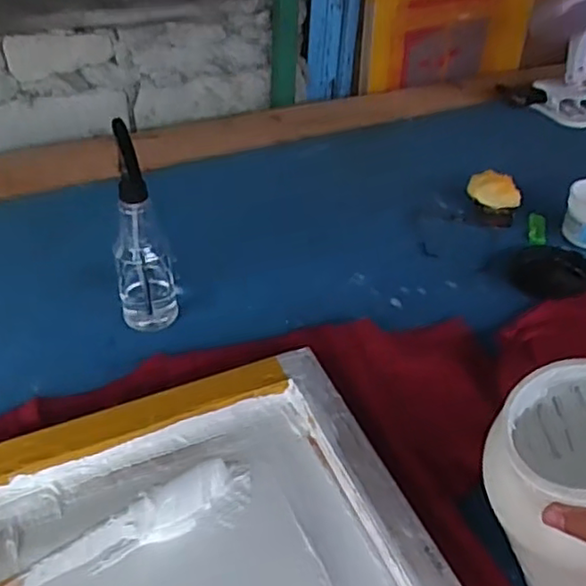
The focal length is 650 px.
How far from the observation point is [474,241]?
98.2cm

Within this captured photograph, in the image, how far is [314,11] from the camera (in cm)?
139.3

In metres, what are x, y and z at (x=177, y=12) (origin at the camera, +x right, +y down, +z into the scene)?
(-0.222, -0.538, 1.260)

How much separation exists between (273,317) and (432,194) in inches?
15.16

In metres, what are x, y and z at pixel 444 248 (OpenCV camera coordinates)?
(0.229, -0.067, 0.975)

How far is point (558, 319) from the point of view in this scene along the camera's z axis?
837 millimetres

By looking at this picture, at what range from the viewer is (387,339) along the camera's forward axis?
796 millimetres

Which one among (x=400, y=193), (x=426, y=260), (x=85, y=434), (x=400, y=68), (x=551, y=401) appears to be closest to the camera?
(x=551, y=401)

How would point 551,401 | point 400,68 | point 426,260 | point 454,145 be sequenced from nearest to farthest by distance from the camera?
point 551,401
point 426,260
point 454,145
point 400,68

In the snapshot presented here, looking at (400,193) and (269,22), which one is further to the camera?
(269,22)

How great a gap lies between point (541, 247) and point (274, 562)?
2.002 feet

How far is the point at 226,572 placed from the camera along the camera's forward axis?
1.935 feet

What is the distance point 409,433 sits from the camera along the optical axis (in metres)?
0.711

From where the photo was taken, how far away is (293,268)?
96.5 centimetres

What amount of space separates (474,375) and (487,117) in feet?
2.565

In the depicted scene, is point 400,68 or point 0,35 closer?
point 0,35

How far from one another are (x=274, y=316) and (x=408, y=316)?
17.7 cm

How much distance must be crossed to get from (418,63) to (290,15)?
33.8cm

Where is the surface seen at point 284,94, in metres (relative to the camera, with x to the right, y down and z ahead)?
(-0.017, -0.428, 1.413)

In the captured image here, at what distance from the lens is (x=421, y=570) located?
0.569 meters

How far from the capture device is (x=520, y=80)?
1361 mm

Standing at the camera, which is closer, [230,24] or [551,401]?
[551,401]

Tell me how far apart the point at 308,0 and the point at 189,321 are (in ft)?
2.795
